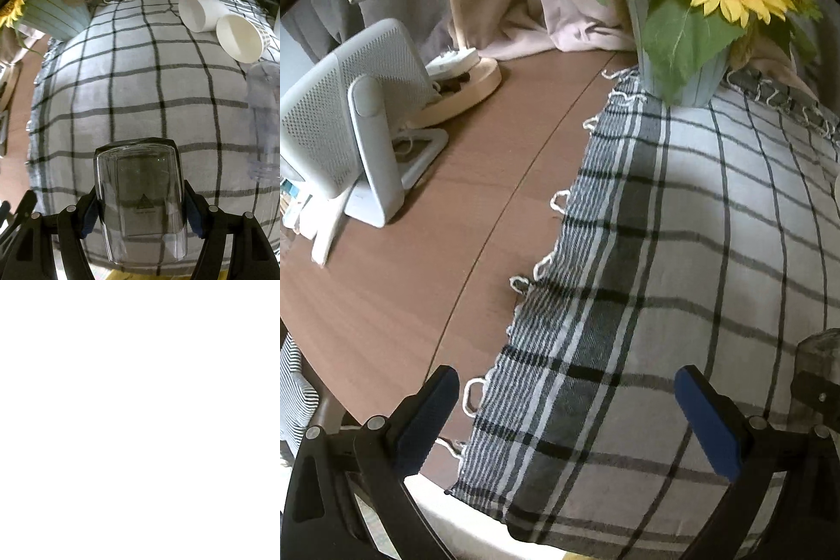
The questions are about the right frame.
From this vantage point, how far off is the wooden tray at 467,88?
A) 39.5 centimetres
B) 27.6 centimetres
B
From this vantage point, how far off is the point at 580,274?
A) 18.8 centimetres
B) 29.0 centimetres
A
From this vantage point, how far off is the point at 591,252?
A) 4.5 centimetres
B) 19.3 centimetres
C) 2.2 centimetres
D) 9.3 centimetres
B
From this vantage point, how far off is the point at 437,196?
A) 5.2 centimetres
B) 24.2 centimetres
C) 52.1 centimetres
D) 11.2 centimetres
B
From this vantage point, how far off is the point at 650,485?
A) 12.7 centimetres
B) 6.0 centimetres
A
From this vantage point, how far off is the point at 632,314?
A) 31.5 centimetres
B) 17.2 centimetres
B
